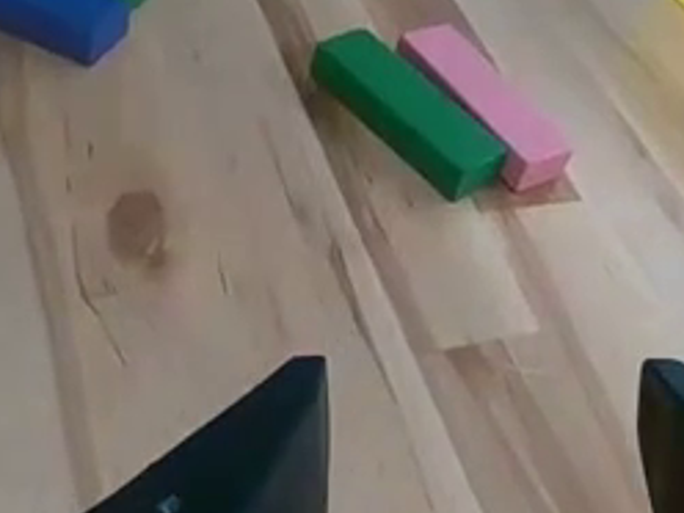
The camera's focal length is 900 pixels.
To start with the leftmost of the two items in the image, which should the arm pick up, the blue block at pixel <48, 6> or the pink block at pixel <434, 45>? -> the blue block
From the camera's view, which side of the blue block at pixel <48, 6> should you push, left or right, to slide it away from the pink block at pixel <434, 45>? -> right
